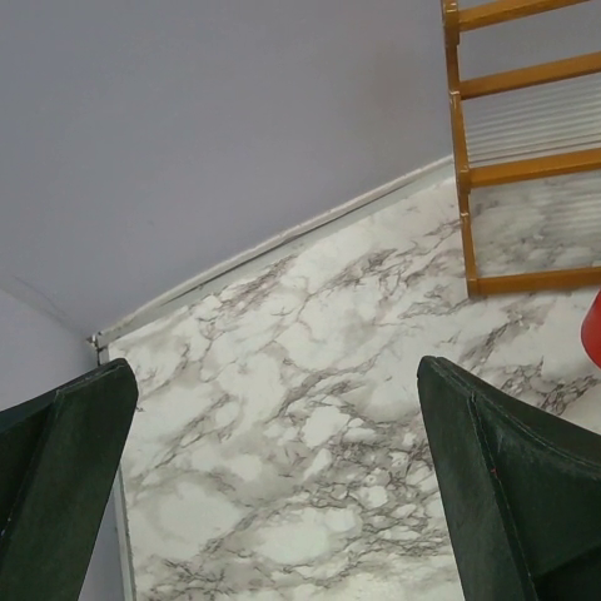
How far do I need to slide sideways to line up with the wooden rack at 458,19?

13 centimeters right

